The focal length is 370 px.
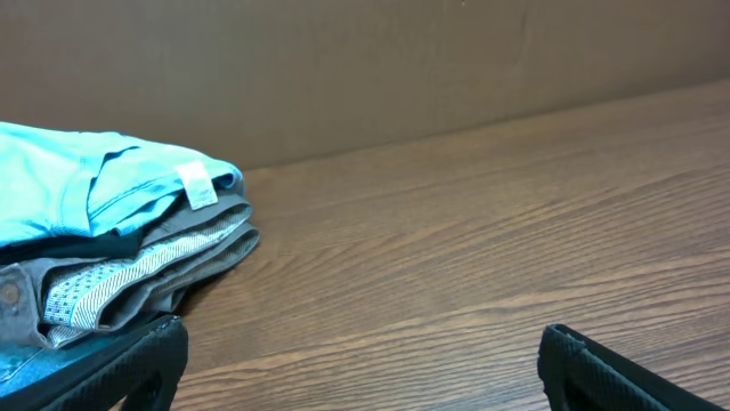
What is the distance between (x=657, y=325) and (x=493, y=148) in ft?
1.10

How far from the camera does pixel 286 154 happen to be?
0.60 meters

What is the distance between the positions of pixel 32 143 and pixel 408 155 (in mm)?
438

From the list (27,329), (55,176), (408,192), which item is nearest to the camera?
(27,329)

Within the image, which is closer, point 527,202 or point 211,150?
point 527,202

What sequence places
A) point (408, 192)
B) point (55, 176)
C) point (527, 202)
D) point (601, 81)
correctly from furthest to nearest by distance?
point (601, 81) > point (408, 192) > point (527, 202) > point (55, 176)

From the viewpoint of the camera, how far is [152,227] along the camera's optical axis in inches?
13.00

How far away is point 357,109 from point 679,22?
55.4cm

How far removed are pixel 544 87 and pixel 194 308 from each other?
61.8 centimetres

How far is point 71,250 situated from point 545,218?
16.93 inches

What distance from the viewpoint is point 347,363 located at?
277mm

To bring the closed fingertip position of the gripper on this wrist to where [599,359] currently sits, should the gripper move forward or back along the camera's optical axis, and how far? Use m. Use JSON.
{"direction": "back", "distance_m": 0.022}

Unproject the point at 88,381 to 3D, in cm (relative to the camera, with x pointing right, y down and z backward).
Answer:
(-4.8, 3.0, -6.3)

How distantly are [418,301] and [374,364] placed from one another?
7.0cm

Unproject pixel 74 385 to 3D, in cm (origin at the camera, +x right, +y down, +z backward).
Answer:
(-4.8, 2.9, -6.0)

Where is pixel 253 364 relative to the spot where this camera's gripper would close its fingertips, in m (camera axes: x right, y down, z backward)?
(-0.086, 0.089, -0.191)

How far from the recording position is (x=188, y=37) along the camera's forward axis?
18.96 inches

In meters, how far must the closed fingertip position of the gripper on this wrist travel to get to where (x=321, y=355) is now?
0.21

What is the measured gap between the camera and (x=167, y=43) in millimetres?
482

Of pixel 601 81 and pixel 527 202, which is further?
pixel 601 81

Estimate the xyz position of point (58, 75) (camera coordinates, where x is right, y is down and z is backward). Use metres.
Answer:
(-0.404, -0.172, -0.481)

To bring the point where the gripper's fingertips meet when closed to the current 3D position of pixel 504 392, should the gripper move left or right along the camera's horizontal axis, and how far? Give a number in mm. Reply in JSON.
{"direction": "right", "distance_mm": 92}

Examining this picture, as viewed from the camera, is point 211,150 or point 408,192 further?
point 211,150

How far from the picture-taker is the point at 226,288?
36.6 centimetres

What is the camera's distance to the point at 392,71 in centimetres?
55.7

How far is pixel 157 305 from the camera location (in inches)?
11.81

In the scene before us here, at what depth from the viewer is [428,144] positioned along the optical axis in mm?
603
